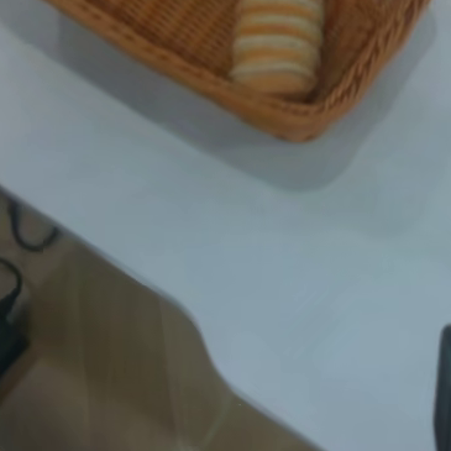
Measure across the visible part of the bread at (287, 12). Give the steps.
Real span ~ 5.9 cm
Endpoints: (237, 7), (322, 16)
Span in pixels = sqrt((322 - 237)**2 + (16 - 7)**2) = 85 px
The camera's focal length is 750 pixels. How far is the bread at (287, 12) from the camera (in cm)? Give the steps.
Distance = focal length * real span / span in pixels = 750 * 5.9 / 85 = 52.1 cm
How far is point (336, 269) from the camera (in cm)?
48.9
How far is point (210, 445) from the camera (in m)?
1.278
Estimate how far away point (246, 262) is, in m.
0.489
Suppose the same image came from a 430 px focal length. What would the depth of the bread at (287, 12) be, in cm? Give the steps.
Distance = focal length * real span / span in pixels = 430 * 5.9 / 85 = 29.8 cm
